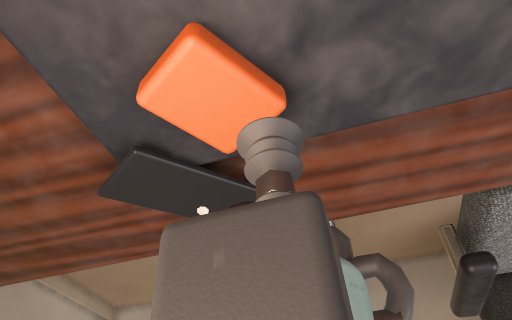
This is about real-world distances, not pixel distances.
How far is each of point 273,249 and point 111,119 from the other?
315 millimetres

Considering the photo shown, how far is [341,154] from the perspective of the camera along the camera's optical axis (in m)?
0.423

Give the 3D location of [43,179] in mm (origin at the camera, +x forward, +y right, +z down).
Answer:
(433, -248, 23)

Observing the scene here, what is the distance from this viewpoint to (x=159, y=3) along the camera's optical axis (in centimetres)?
26.3

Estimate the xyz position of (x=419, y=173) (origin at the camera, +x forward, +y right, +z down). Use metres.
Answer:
(0.455, 0.200, 0.017)

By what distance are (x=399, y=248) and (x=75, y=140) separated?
211.0cm

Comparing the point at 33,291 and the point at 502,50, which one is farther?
the point at 33,291

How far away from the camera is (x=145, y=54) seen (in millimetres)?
293

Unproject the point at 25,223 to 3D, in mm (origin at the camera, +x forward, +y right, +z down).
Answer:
(498, -309, 85)

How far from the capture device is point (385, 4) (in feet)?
0.888

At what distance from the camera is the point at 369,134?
401 millimetres

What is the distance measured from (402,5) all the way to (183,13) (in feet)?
0.525

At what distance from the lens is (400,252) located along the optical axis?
7.196 feet

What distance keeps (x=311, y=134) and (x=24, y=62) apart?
26.4 cm

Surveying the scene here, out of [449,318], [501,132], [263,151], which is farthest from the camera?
[449,318]

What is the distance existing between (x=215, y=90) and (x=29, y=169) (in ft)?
0.884

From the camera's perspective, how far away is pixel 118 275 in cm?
225.9

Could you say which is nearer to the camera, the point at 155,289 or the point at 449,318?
the point at 155,289

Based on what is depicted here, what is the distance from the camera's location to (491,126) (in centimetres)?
40.0

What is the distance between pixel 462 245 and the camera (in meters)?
0.922

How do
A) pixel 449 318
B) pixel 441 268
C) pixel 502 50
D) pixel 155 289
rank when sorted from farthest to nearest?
pixel 441 268 > pixel 449 318 > pixel 502 50 > pixel 155 289

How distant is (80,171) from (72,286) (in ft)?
7.302

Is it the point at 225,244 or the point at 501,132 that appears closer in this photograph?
the point at 225,244
